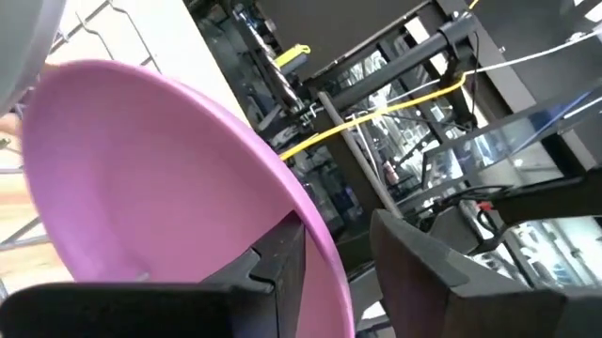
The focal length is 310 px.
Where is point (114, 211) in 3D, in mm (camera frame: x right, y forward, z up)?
(-104, 166, -22)

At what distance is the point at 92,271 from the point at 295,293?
0.455 ft

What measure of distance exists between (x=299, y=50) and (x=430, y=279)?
1971 millimetres

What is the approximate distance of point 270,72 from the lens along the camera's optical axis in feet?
5.09

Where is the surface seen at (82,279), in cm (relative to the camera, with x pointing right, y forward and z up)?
(-11.8, 16.0, -5.7)

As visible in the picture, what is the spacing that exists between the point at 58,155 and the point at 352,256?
542mm

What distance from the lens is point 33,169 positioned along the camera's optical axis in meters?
0.15

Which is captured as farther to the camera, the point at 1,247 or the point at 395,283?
the point at 1,247

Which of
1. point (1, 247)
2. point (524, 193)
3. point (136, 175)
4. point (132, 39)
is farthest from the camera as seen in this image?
point (132, 39)

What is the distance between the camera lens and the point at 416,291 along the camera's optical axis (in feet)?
0.23

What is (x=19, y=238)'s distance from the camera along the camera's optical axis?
25.0 centimetres

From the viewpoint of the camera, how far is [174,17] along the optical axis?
956mm

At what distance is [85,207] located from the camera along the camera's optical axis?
0.541 feet

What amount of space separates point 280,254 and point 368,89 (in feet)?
2.58

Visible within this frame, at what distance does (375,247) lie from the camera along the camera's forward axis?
3.79 inches

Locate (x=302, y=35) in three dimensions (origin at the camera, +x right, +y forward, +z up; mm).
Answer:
(-8, 2468, 1115)

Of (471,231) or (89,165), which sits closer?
(89,165)

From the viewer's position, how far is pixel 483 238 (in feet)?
1.47

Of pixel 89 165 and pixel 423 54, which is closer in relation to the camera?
pixel 89 165

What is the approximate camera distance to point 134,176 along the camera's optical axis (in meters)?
0.15

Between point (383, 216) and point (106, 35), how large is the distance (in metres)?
0.64

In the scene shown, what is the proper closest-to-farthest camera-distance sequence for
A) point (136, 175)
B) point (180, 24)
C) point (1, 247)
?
point (136, 175), point (1, 247), point (180, 24)

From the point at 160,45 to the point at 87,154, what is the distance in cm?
69.6
